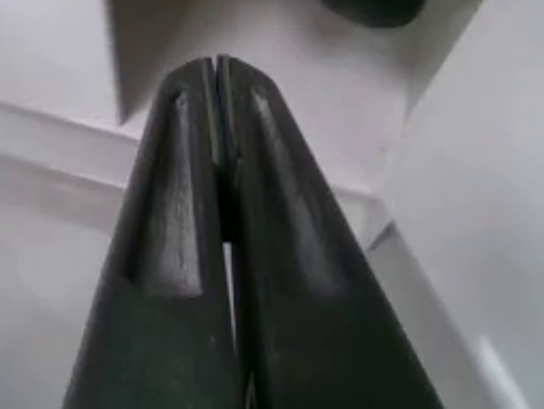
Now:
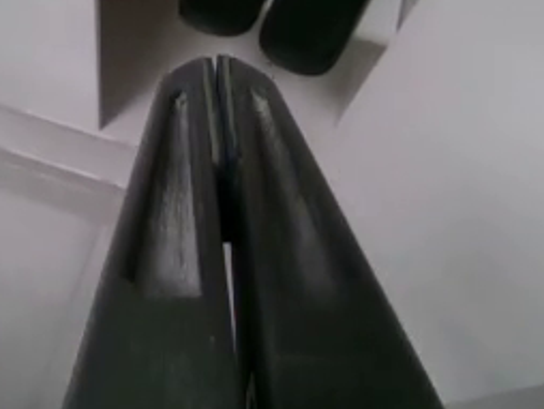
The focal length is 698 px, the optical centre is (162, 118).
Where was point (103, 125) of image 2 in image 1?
[125, 119]
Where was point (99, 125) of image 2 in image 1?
[119, 119]
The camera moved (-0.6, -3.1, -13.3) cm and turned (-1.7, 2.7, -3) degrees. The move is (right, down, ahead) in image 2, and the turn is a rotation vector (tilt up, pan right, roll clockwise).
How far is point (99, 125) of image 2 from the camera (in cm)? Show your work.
Same point in image 1: (119, 119)
Lens distortion: small
With the camera's turn undone = (119, 119) rotated by (1.7, -2.7, 3) degrees = (86, 95)
Disparity in y = 95 - 125 = -30 px
Pixels from centre = 95 - 118 = -23 px
Depth = (focal length * move down - pixels from centre * move ahead) / disparity = (698 * (-3.1) - (-23) * (-13.3)) / (-30) = (-2163.8 - 305.9) / (-30) = -2469.7 / (-30) = 82.3 cm
